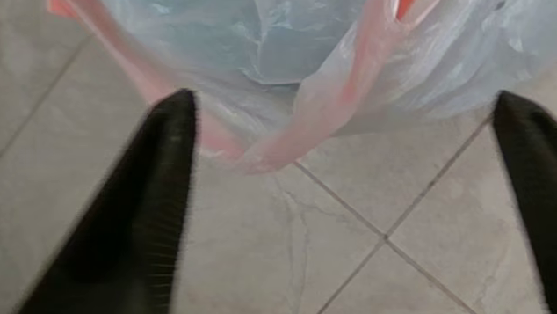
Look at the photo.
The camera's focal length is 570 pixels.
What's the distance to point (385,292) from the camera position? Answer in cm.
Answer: It's 46.7 centimetres away.
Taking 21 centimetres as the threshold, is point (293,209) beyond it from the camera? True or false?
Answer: True
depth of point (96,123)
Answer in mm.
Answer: Its depth is about 493 millimetres.
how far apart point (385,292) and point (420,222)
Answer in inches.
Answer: Approximately 2.6 inches.
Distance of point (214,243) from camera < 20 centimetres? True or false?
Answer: False
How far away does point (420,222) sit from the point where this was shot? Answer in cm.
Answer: Approximately 45.6 centimetres.
